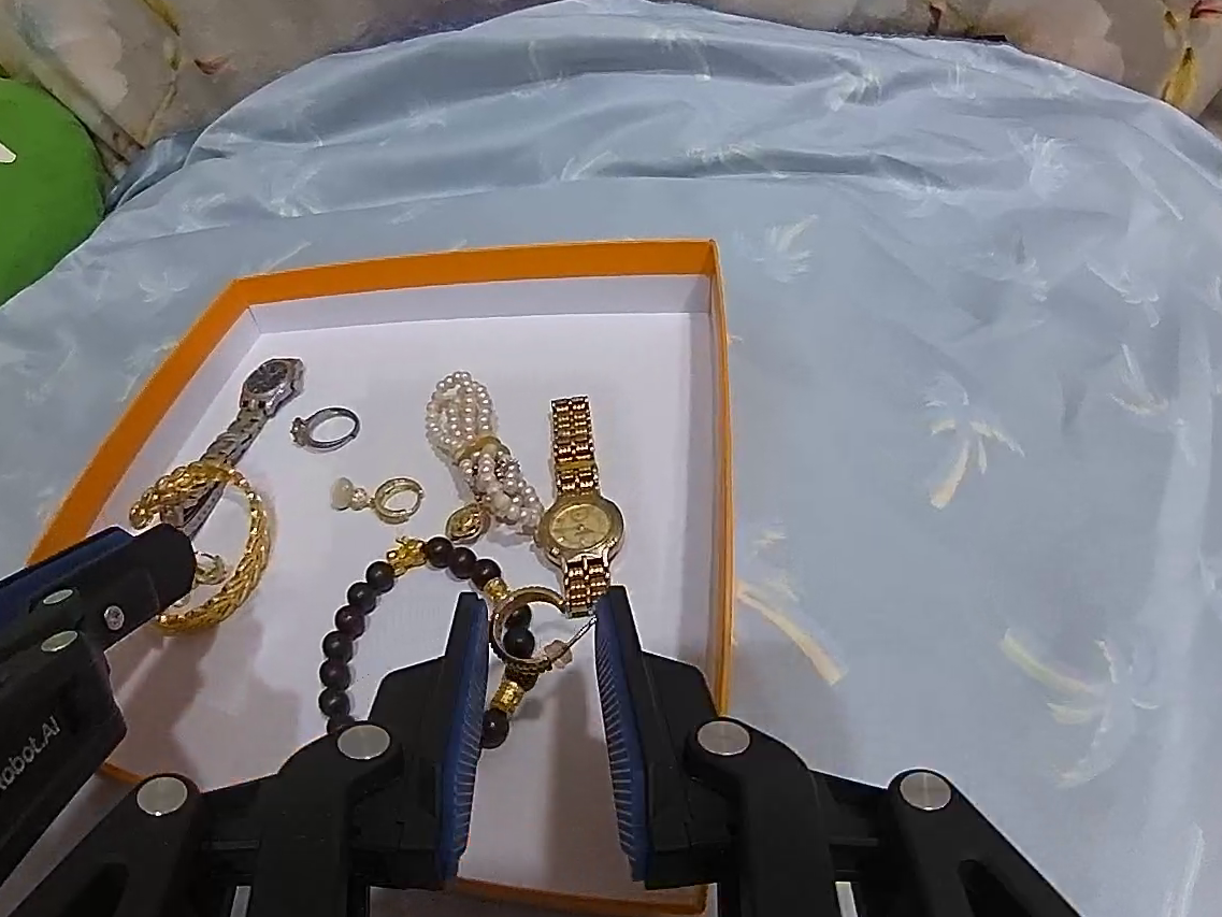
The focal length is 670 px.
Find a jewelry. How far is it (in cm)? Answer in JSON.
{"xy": [303, 429], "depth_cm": 22.7}
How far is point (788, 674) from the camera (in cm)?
14.4
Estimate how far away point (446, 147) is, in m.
0.36
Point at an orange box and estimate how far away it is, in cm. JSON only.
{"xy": [614, 321], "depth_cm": 24.4}
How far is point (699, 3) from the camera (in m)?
0.37
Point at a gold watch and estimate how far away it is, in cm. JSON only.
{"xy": [578, 531], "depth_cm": 17.6}
